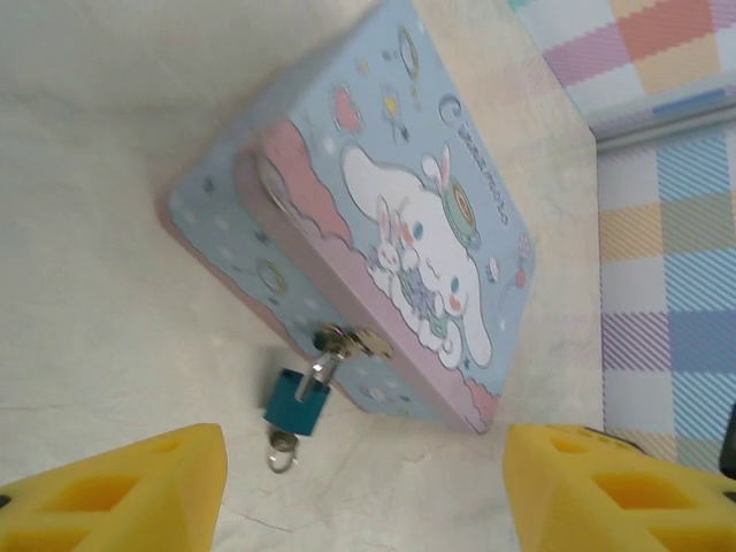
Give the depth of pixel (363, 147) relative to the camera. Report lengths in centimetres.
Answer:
16.6
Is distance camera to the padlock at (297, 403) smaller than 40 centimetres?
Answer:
Yes.
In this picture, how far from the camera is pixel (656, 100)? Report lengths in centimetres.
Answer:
67.2
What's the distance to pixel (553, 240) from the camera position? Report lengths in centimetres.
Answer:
53.4
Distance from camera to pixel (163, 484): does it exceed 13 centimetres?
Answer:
No.
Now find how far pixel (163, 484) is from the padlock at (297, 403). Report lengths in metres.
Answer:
0.134
